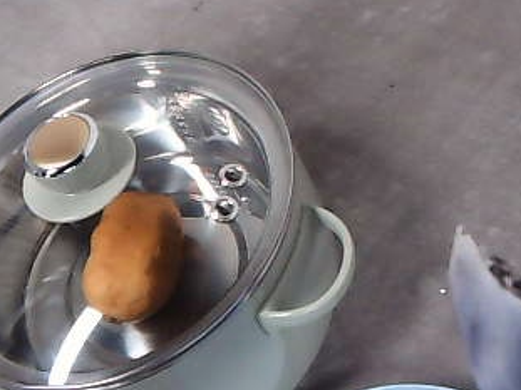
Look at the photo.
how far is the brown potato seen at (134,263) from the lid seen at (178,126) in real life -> Best guess: 109 mm.
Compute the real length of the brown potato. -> Somewhere around 84 mm.
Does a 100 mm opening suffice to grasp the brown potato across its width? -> Yes.
